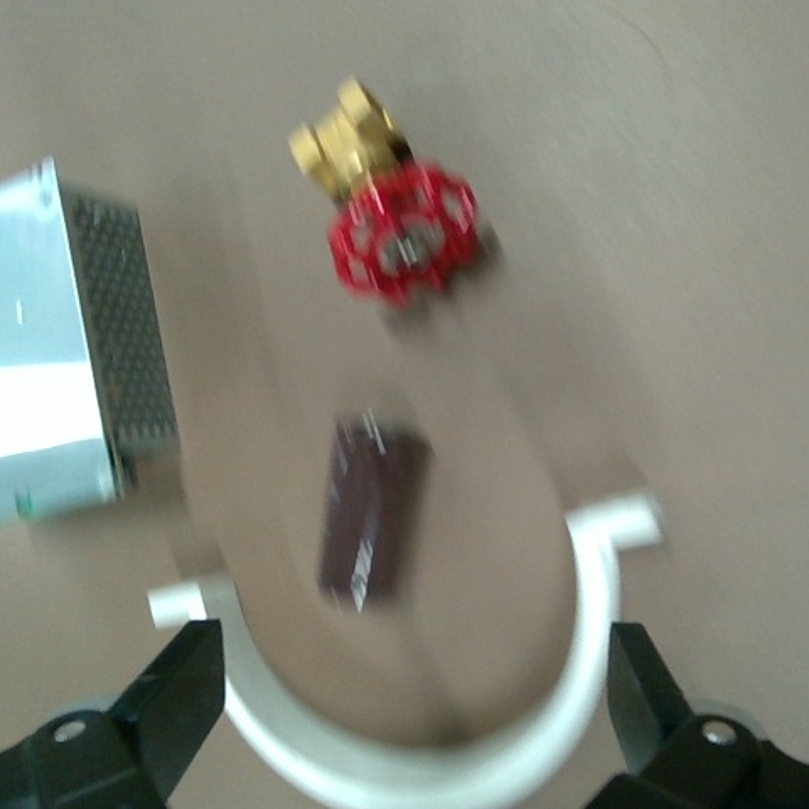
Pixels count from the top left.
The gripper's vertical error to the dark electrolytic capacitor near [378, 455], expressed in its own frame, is 4 centimetres up.
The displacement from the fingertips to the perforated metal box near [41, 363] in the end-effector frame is 15 centimetres to the left, 7 centimetres up and 10 centimetres forward.
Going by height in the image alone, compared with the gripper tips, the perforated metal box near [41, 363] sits higher.
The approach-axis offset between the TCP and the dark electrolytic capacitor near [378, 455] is 7 centimetres.
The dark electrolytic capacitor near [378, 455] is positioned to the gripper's left.
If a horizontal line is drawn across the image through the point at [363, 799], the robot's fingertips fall above it.
